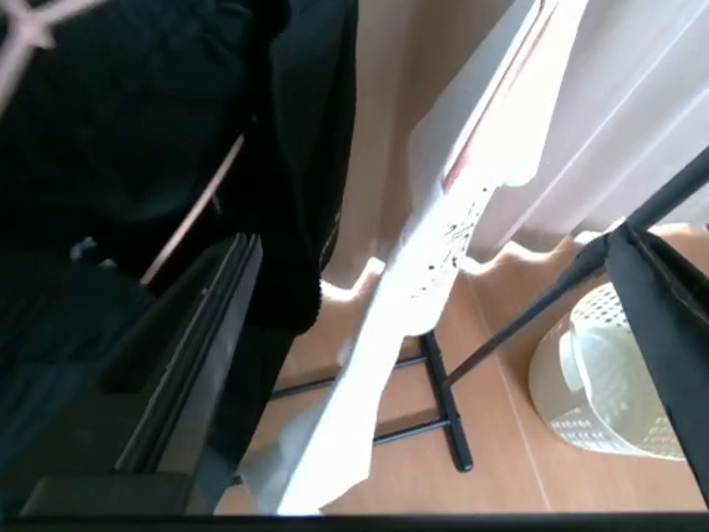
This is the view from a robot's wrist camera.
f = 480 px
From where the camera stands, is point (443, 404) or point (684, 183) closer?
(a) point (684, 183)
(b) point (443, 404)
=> (a)
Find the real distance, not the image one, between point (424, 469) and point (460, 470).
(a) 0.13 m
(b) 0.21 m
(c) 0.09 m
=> (c)
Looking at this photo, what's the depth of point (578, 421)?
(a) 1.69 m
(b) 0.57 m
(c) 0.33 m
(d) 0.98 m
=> (d)
